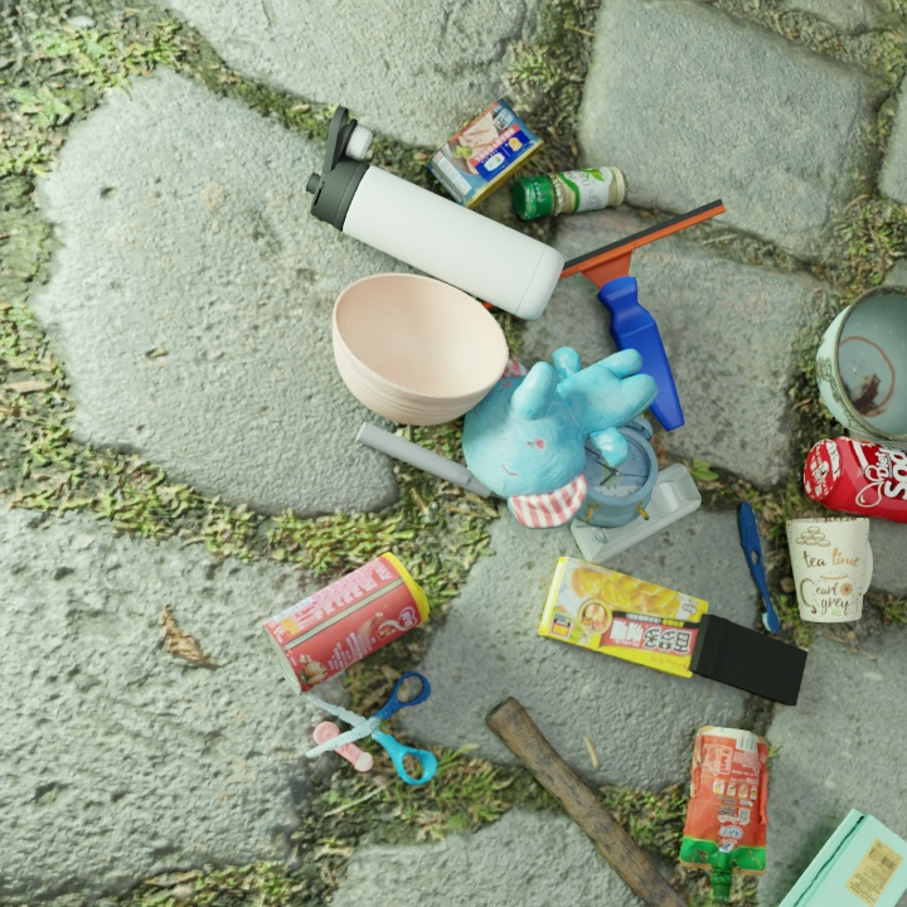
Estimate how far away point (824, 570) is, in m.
1.117
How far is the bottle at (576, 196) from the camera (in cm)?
110.6
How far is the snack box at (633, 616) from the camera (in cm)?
107.6
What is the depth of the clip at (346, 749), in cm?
96.0
